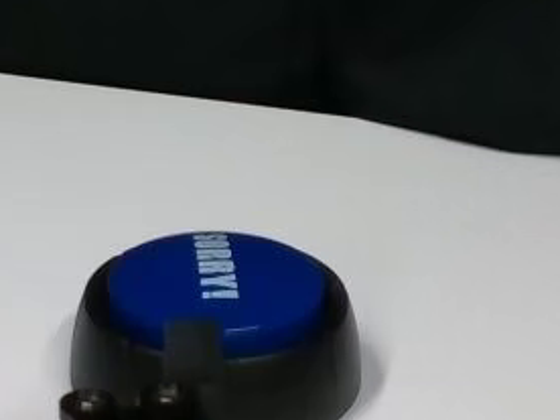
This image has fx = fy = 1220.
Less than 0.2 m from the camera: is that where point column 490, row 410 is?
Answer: nope
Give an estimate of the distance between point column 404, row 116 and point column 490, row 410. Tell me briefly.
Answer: Approximately 0.229 m.
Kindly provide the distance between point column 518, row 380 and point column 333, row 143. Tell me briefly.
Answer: It comes to 0.198 m.
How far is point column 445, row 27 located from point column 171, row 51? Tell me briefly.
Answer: Roughly 0.138 m.
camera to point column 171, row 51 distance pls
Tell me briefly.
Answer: The camera is 0.606 m from point column 171, row 51.
